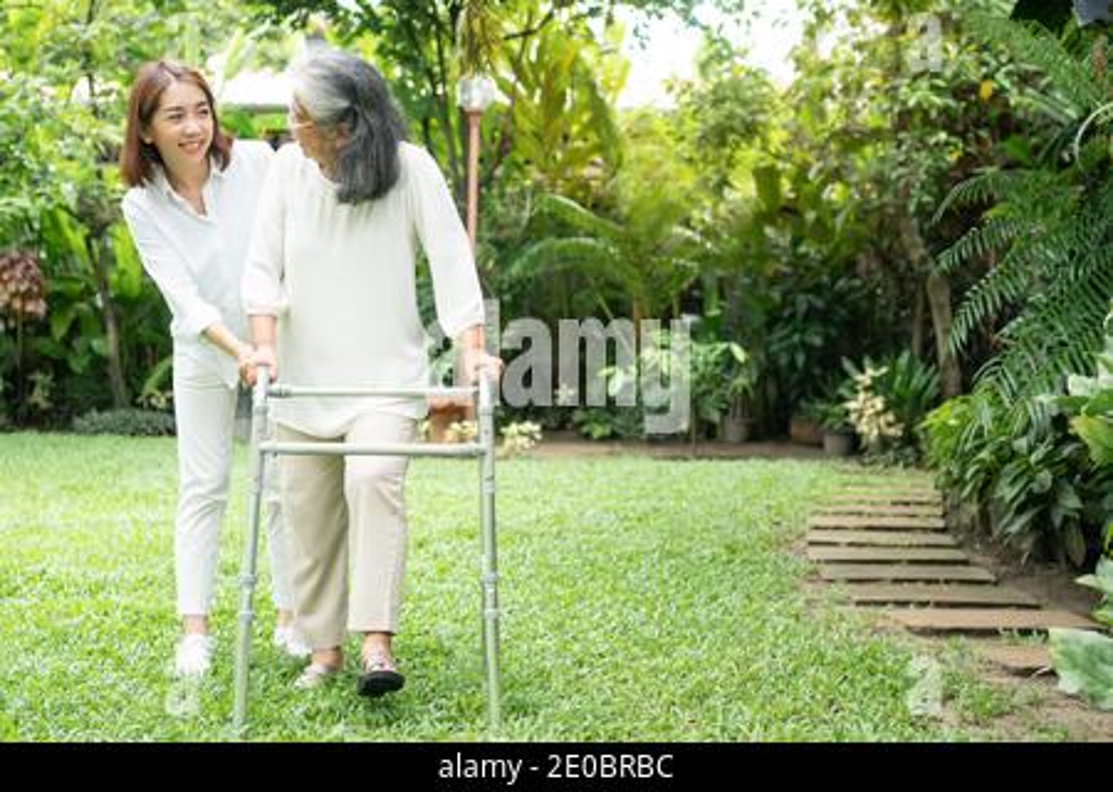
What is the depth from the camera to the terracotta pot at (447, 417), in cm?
939.8
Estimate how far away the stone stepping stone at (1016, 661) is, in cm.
402.0
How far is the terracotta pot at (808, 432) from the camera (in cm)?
1011.3
